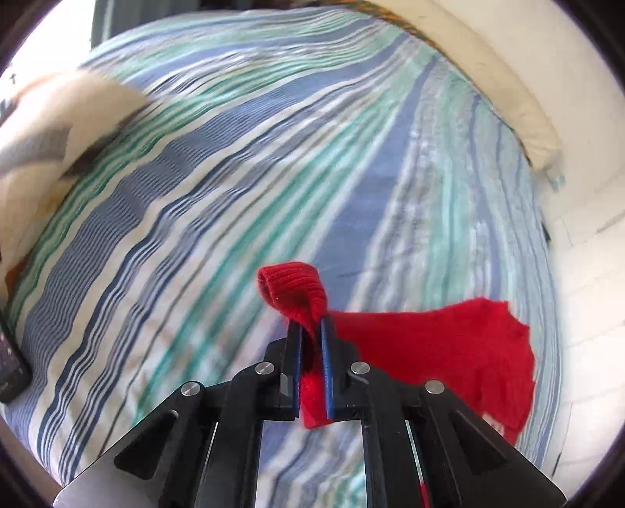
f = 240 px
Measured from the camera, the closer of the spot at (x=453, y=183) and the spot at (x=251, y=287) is the spot at (x=251, y=287).
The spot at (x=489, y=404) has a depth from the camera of 229 mm.
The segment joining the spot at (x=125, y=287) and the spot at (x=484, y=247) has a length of 551 mm.
